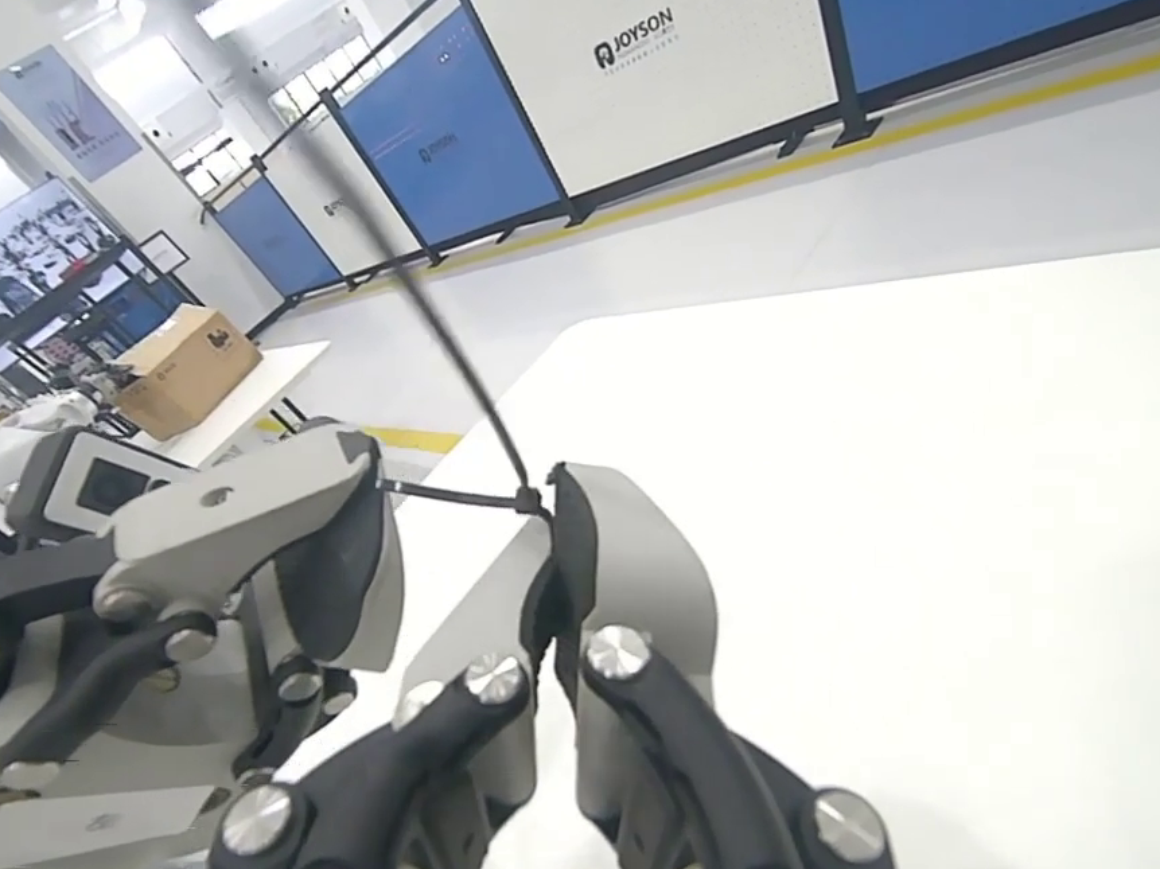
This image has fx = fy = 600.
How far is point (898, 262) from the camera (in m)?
1.603
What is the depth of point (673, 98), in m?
2.401
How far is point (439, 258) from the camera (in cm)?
387.4
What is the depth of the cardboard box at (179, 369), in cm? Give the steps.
Real span: about 36.2 cm
Edge pixels: (130, 419), (229, 320)
Apparent span = sqrt((229 - 130)^2 + (419 - 320)^2) = 140 px
Depth = focal length * real span / apparent span = 600 * 36.2 / 140 = 155.1 cm
